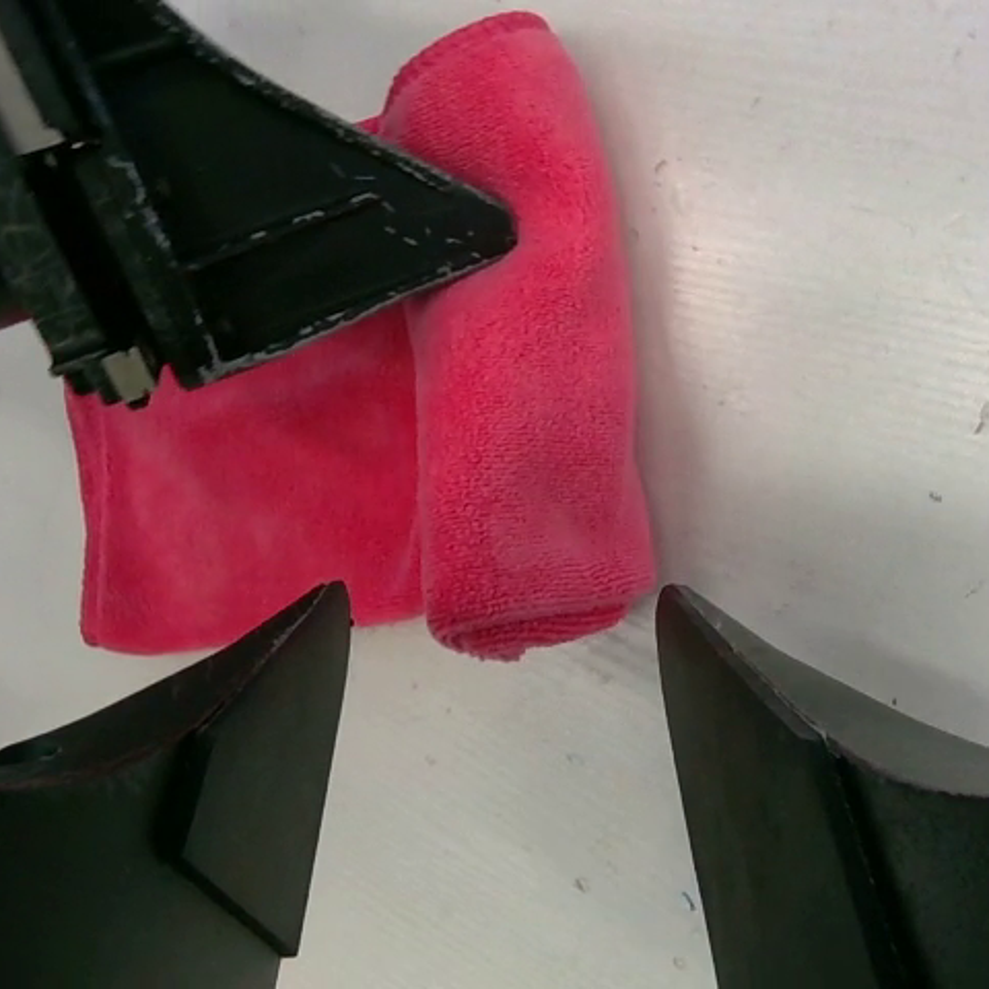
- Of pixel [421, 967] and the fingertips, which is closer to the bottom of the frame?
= pixel [421, 967]
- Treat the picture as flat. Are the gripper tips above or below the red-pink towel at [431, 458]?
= below
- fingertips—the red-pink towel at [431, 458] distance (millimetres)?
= 50
